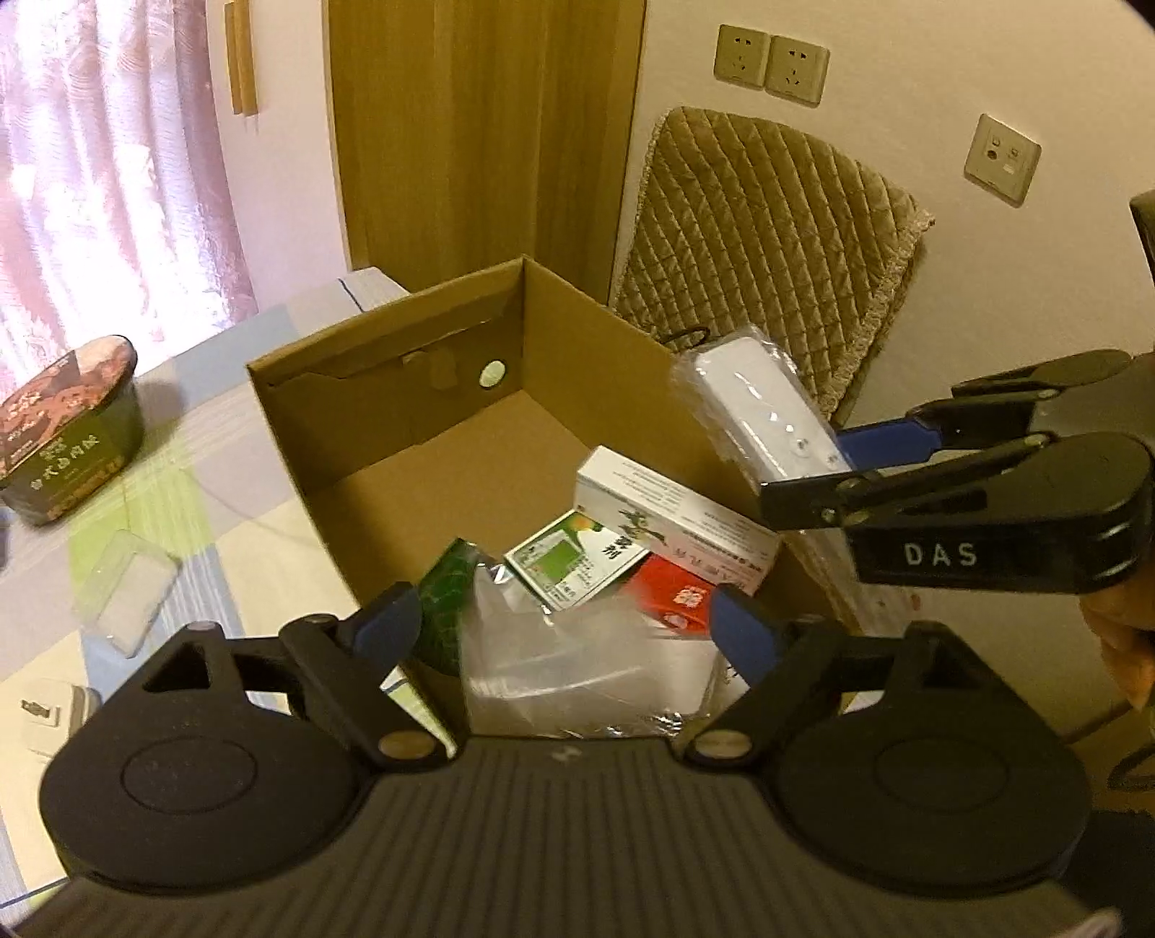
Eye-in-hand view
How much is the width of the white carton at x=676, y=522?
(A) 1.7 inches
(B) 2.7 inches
A
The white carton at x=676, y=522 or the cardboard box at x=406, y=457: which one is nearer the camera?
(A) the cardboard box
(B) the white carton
B
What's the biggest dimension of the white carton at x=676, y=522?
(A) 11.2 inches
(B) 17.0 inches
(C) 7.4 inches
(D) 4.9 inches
D
